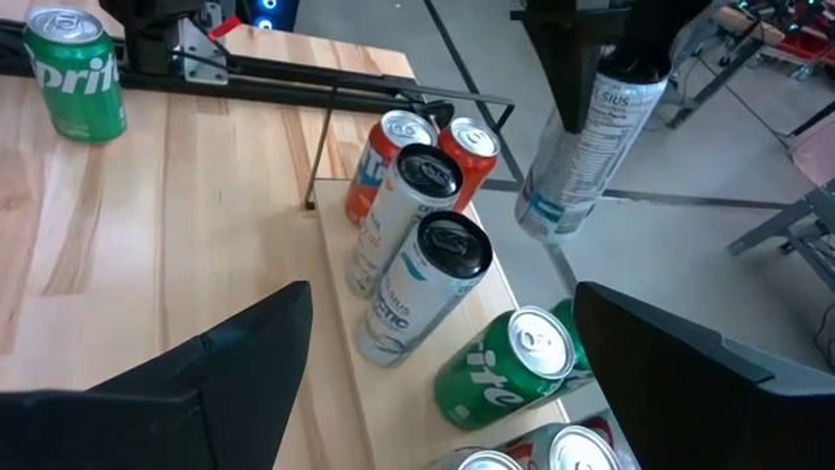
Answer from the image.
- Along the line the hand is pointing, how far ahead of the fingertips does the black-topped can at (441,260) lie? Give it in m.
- 0.147 meters
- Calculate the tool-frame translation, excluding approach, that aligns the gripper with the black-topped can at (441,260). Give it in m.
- right: 0.006 meters / down: 0.054 meters
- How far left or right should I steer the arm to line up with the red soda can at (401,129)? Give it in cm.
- left: 2.3 centimeters
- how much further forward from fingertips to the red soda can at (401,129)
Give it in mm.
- 299 millimeters
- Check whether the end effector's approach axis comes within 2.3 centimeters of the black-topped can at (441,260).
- nope
